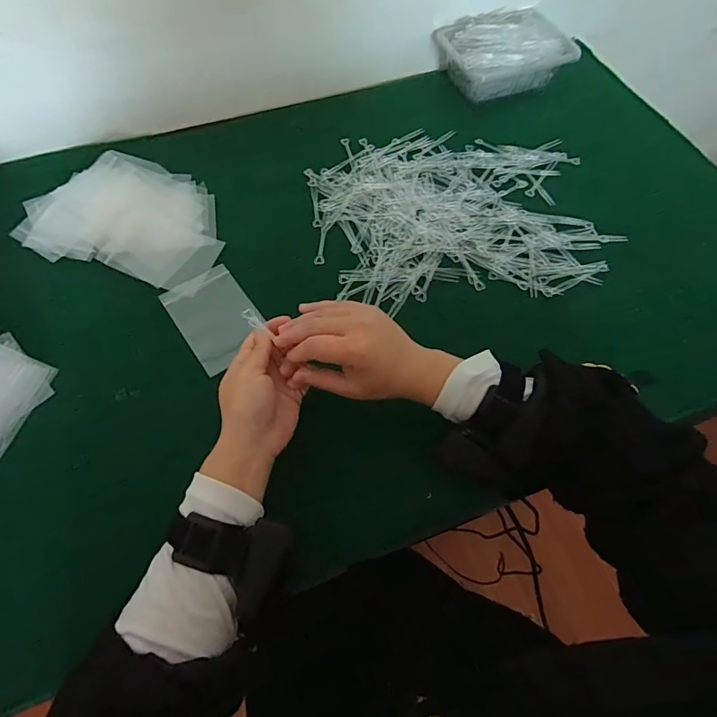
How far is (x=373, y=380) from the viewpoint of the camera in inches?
14.25

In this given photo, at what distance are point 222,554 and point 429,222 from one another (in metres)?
0.412

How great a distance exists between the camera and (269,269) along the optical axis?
1.672ft

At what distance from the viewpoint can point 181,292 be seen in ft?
1.600

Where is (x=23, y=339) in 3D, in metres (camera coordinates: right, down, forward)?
(-0.348, -0.020, 0.456)

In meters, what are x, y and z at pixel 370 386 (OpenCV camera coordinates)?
(0.010, 0.024, 0.369)

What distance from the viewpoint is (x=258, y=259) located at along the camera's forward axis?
0.515 meters

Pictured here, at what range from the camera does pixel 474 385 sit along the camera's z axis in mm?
367

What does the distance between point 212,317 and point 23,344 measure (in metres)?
0.191

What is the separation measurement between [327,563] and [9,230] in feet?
1.984

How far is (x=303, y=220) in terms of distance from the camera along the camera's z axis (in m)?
0.544

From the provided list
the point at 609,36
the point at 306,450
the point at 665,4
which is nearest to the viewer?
the point at 306,450

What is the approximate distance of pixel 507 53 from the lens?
23.36 inches

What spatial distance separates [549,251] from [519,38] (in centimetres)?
32.2

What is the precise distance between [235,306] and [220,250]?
0.084 meters

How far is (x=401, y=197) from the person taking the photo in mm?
549

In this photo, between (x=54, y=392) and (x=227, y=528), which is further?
(x=54, y=392)

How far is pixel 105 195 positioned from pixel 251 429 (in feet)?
1.228

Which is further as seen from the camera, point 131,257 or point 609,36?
point 609,36

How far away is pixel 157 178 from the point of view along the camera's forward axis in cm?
55.2

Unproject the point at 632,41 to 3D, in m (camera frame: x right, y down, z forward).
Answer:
(0.836, -0.968, 1.336)

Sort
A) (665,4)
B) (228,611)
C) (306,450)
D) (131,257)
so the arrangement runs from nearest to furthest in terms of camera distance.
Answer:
(228,611), (131,257), (306,450), (665,4)

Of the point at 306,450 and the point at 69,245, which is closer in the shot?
the point at 69,245
